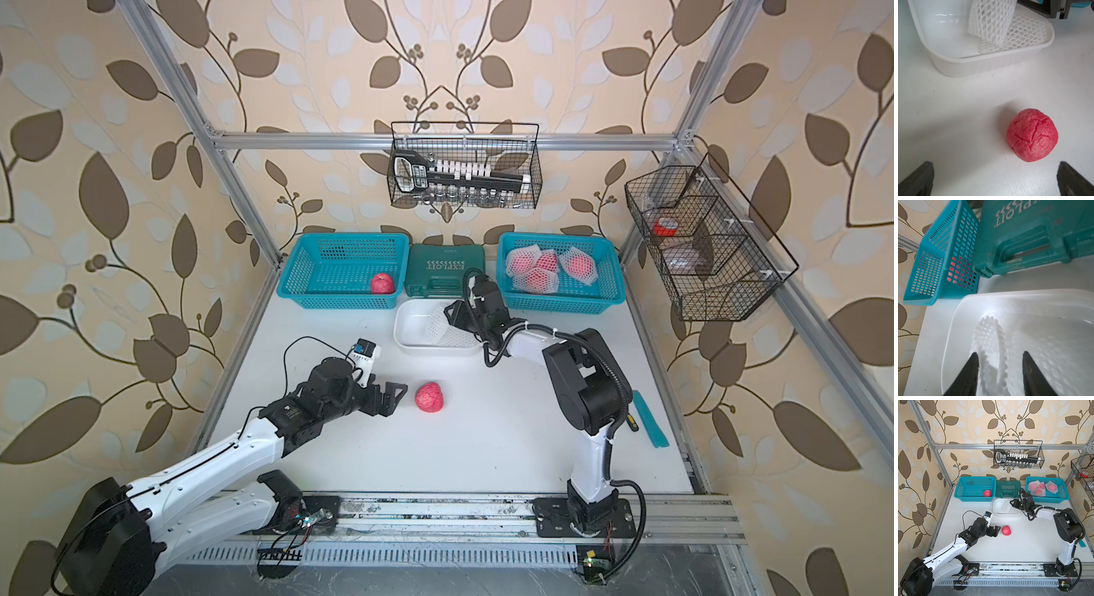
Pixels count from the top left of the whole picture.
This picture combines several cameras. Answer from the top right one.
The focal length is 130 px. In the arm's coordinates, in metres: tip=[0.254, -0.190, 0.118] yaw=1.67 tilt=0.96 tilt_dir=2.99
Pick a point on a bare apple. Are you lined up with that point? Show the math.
Bare apple: pixel (1032, 135)
Going straight down, the gripper lands at: (972, 164)
Error right in the picture: about 0.065 m
Error up in the picture: about 0.032 m
Picture right, in the arm's axes = (cos(yaw), sin(yaw)) = (cos(1.67), sin(1.67)) = (-0.099, 0.995)
Picture up, in the arm's axes = (-sin(yaw), cos(yaw)) = (-0.995, -0.099)
Move = error right * picture right + error up * picture up = 0.065 * (-0.099, 0.995) + 0.032 * (-0.995, -0.099) = (-0.038, 0.062) m
Goal = tip + move = (0.254, -0.190) + (-0.038, 0.062) = (0.216, -0.128) m
Distance to move = sqrt((-0.038)^2 + 0.062^2) = 0.073 m
Lined up (within 0.02 m)? 0.073 >= 0.02, so no
